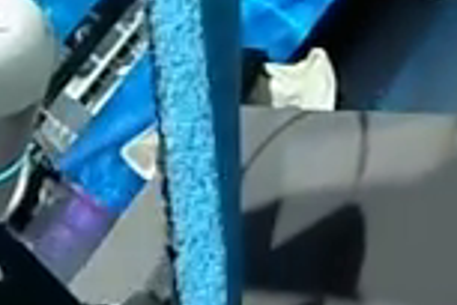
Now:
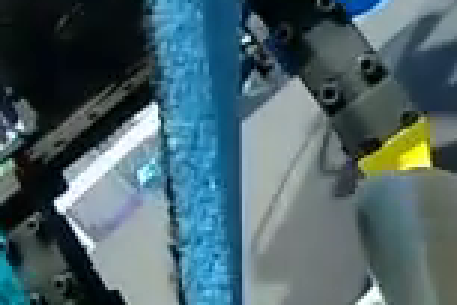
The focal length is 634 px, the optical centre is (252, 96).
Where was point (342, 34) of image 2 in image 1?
out of view
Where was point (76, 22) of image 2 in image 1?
out of view
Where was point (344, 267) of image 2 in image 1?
out of view
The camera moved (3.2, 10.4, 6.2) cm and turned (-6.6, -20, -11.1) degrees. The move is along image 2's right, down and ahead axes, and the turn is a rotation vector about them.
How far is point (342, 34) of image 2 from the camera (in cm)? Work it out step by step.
Match in image 1: out of view, so can't triangulate
Estimated depth ≈ 16.4 cm
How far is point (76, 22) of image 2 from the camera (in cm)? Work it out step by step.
Match in image 1: out of view, so can't triangulate
Estimated depth ≈ 17.2 cm
